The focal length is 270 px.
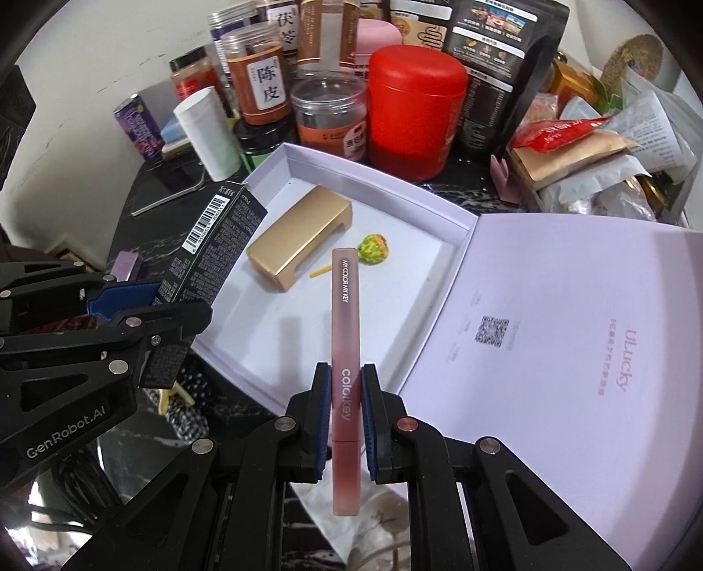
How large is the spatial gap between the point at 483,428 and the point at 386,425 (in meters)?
0.08

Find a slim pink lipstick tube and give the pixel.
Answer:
(346,351)

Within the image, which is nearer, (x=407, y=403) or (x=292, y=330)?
(x=407, y=403)

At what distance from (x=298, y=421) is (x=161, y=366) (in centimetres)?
8.6

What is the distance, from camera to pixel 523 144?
219mm

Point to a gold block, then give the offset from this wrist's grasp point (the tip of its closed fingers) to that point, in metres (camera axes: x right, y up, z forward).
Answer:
[298, 233], offset (-0.043, 0.095, 0.103)

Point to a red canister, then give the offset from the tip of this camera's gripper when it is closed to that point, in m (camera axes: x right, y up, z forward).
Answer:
[415,114], offset (0.064, 0.212, 0.077)

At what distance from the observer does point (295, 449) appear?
0.229 ft

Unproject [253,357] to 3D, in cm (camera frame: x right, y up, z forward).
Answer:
(-8.6, -5.3, 23.5)

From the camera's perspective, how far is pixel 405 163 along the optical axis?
0.27 m

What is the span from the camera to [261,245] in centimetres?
23.0

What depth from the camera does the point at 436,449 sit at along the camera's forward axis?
0.06 m

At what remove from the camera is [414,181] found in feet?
0.96

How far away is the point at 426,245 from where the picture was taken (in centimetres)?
26.3

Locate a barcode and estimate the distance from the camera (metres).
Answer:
(206, 223), 0.115 metres

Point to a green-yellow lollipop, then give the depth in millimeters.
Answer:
(373, 250), 241 millimeters

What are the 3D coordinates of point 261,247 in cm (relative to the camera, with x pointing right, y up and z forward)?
(-7.5, 4.6, 22.9)

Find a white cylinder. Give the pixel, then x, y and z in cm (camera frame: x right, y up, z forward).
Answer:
(208, 131), at (-16.3, 19.9, 24.6)

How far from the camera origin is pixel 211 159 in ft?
0.93

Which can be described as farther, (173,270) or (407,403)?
(407,403)

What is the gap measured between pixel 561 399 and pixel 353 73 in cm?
30.6

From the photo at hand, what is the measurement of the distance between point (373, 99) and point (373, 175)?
0.09m

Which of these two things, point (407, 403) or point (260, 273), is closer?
point (407, 403)
